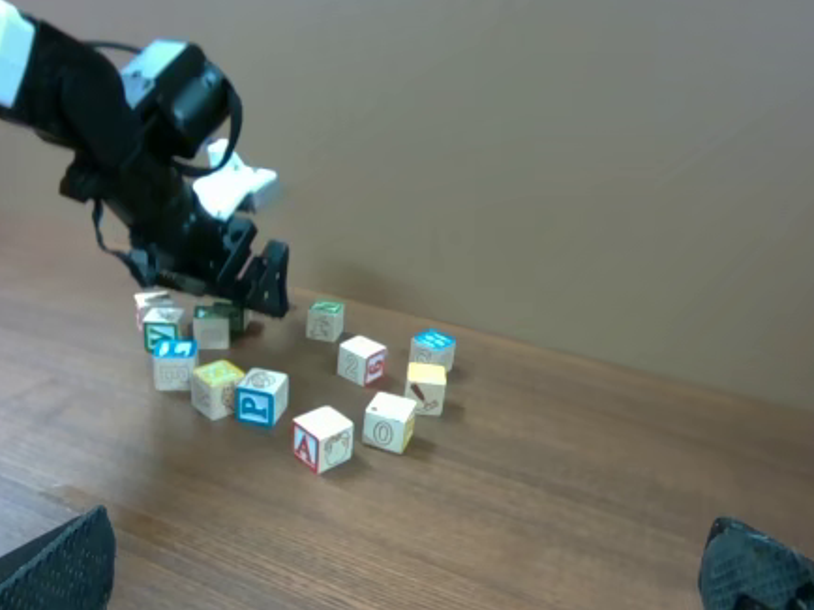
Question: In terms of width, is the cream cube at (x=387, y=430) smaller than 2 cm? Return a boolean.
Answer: False

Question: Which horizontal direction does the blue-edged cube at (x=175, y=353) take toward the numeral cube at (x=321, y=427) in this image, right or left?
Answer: right

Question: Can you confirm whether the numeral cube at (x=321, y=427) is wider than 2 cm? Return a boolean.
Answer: True

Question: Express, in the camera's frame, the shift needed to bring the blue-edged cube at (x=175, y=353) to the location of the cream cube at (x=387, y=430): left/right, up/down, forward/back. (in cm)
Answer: right: 16.4; down: 5.2; back: 4.1

